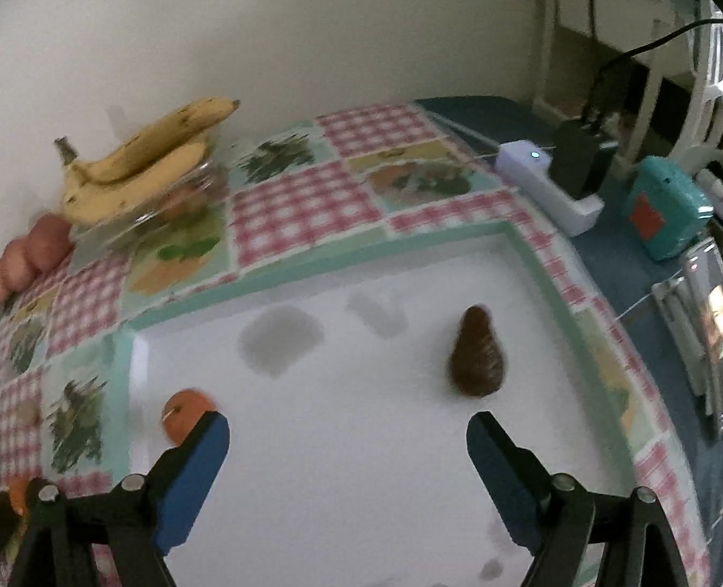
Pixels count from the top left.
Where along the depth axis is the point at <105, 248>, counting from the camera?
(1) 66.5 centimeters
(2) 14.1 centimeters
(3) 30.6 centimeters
(3) 30.6 centimeters
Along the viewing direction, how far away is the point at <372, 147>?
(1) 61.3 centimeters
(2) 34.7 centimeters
(2) 34.7 centimeters
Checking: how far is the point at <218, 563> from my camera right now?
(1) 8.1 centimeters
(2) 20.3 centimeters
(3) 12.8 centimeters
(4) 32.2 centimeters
(3) 12.8 centimeters
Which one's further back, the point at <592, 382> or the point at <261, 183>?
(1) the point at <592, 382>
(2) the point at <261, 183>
(2) the point at <261, 183>
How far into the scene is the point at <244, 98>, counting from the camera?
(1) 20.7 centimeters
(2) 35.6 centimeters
(2) 35.6 centimeters
